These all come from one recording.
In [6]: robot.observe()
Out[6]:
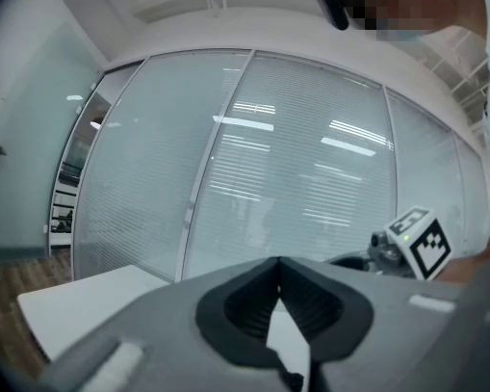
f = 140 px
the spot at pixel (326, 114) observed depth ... 28 inches
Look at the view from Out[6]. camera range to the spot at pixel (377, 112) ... 26 inches
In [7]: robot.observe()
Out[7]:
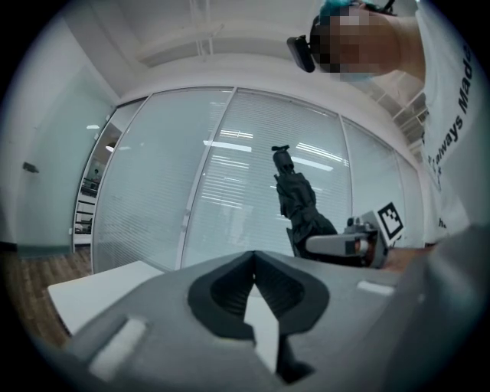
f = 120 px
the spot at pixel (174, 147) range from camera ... 29 inches
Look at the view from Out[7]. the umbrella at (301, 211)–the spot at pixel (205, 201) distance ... 23 inches
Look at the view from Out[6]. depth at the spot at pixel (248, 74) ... 32 inches
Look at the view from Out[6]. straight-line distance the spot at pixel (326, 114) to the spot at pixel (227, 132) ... 24 inches
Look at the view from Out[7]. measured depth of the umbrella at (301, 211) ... 8 inches
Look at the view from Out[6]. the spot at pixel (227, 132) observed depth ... 30 inches
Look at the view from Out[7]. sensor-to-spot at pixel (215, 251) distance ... 24 inches
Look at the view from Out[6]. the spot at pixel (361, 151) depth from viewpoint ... 25 inches
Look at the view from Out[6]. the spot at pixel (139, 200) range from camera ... 30 inches
